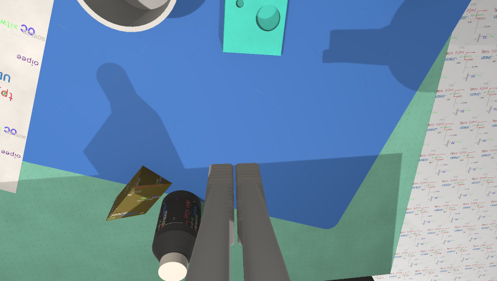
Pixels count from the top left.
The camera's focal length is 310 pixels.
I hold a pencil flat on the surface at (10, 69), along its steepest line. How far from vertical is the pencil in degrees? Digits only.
90

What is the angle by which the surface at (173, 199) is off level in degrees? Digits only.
89

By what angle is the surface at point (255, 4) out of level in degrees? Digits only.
0

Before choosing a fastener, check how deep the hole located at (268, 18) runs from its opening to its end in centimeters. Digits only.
0.7

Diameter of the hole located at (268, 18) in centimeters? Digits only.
2.6

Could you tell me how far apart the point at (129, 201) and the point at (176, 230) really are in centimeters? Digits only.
7.2

